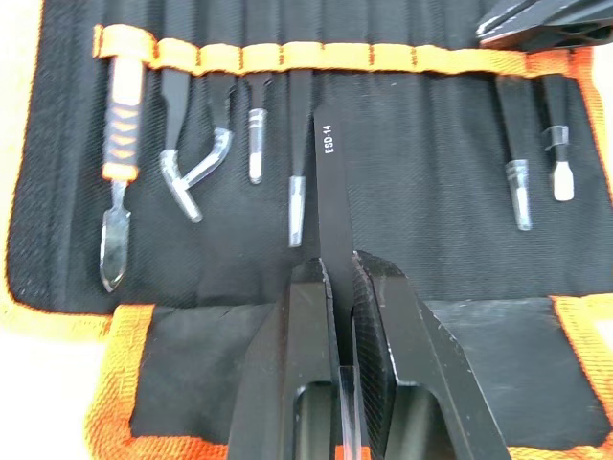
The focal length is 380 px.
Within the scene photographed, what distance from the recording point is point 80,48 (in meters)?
0.134

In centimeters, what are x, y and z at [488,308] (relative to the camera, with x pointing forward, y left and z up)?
(13.0, -6.4, -2.8)

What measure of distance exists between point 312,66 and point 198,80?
4.2 centimetres

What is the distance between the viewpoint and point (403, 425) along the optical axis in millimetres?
60

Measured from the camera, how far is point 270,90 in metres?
0.140

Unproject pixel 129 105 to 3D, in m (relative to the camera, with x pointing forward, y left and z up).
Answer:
(0.130, 0.061, 0.042)

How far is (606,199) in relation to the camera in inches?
5.52

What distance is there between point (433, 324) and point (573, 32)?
0.134 m

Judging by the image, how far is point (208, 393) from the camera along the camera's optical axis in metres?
0.115

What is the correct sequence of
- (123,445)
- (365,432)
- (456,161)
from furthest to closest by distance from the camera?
(456,161)
(123,445)
(365,432)

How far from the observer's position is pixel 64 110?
0.427ft

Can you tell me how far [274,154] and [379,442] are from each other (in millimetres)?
98

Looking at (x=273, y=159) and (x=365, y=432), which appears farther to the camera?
(x=273, y=159)

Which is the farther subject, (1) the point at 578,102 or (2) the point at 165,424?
(1) the point at 578,102

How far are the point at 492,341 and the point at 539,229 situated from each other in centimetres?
4.4

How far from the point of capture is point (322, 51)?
143 mm

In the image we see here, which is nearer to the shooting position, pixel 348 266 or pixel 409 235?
pixel 348 266

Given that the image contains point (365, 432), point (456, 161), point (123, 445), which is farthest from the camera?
point (456, 161)

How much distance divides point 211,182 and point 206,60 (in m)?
0.046

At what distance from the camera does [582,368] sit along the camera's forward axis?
0.126m

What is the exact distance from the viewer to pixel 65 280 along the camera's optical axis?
0.395ft

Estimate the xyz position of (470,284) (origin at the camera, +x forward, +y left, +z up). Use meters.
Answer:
(0.131, -0.057, -0.020)
